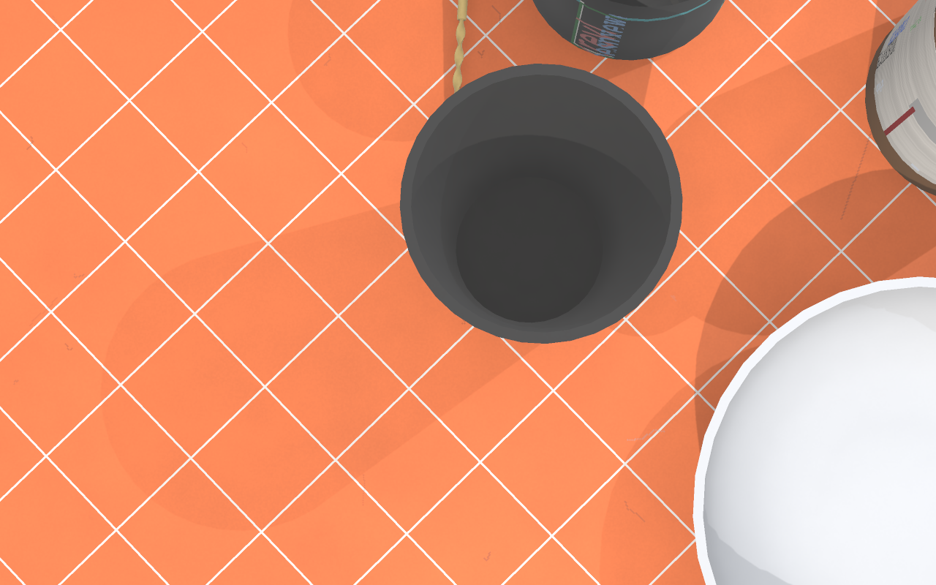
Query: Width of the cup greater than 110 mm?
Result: no
